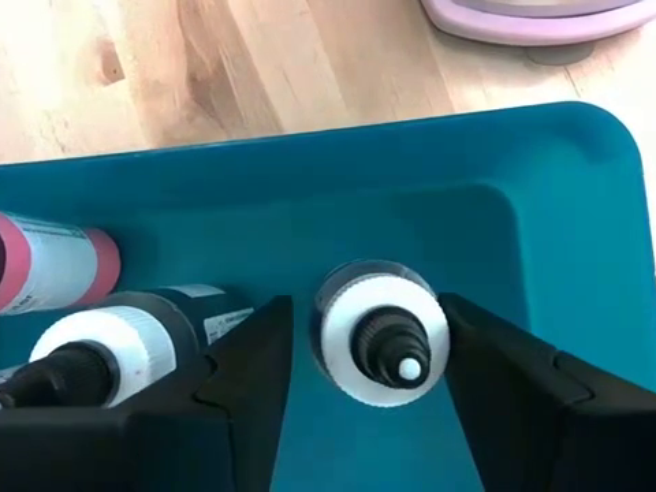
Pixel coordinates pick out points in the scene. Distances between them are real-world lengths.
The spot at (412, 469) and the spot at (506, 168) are 12.9 centimetres apart.
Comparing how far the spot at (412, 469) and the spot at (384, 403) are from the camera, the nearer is the spot at (384, 403).
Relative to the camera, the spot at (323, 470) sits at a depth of 18.5 centimetres.
